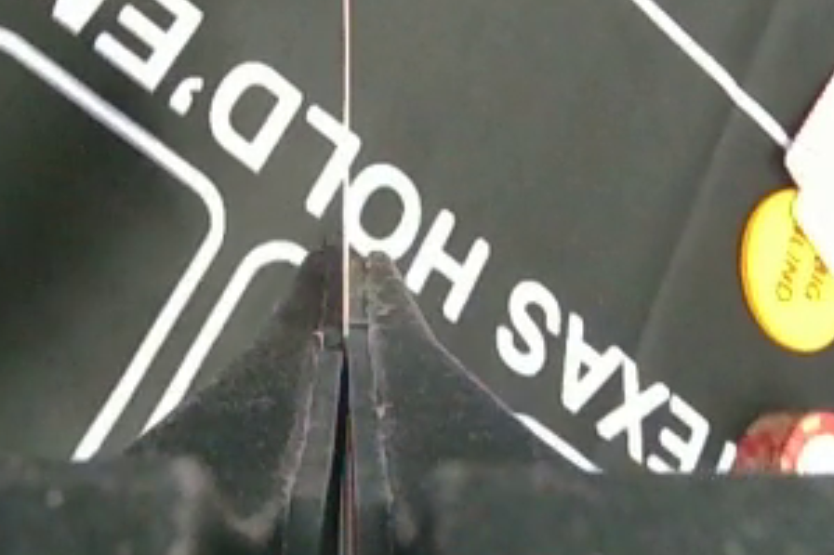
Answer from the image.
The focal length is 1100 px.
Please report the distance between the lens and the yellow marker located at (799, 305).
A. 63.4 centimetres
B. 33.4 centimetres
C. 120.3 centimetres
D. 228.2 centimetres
B
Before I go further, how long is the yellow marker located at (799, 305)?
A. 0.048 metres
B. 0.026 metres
A
